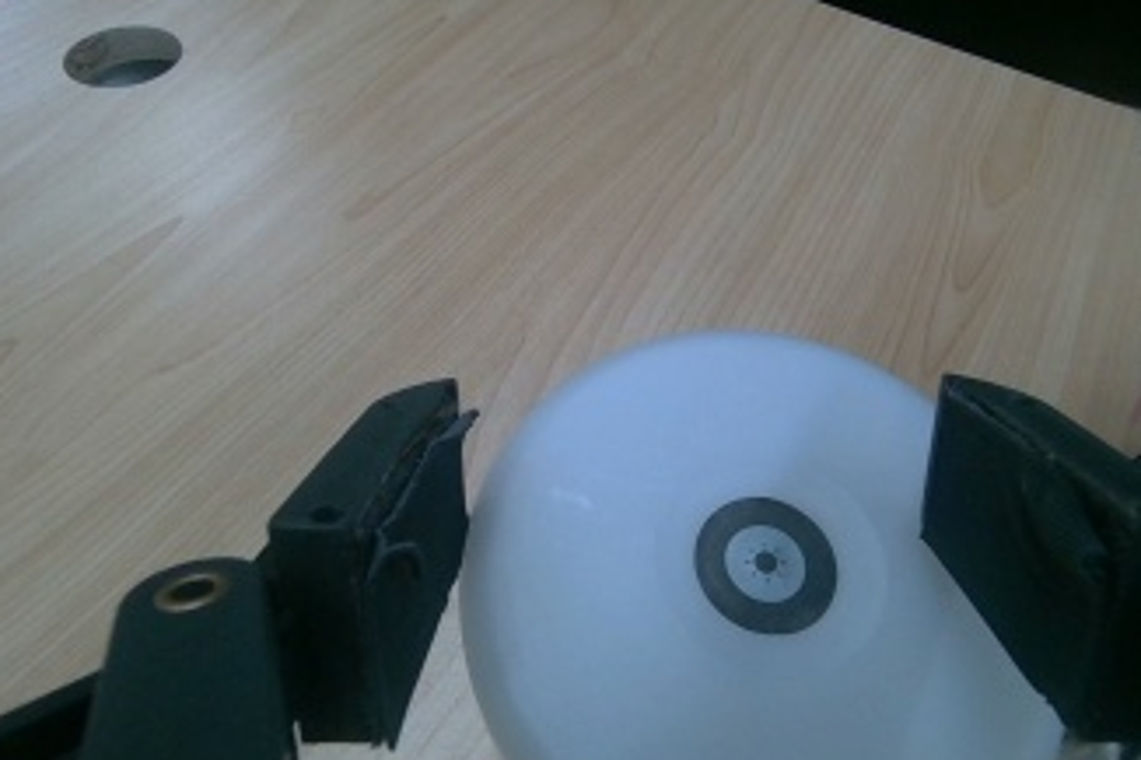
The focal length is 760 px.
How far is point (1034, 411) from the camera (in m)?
0.085
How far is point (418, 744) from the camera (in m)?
0.195
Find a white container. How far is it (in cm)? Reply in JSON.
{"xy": [736, 653], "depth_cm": 8.2}
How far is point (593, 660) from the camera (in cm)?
8.1
